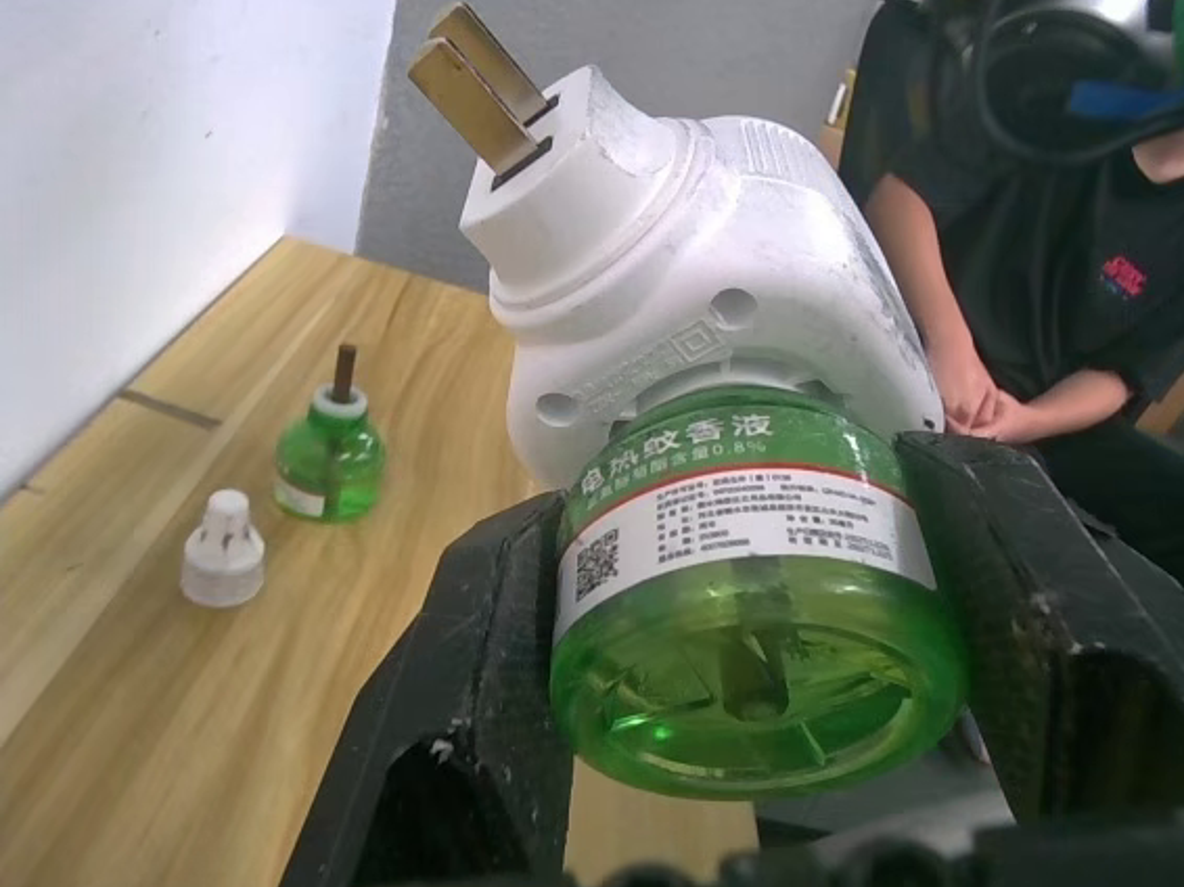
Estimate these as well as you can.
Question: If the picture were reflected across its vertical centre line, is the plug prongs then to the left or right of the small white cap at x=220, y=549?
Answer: left

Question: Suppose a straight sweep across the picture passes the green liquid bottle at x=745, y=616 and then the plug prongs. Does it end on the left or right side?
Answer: left

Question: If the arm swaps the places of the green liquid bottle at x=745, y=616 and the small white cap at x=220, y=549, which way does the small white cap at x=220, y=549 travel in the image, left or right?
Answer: right

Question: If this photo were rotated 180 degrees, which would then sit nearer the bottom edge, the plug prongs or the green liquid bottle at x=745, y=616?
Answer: the plug prongs

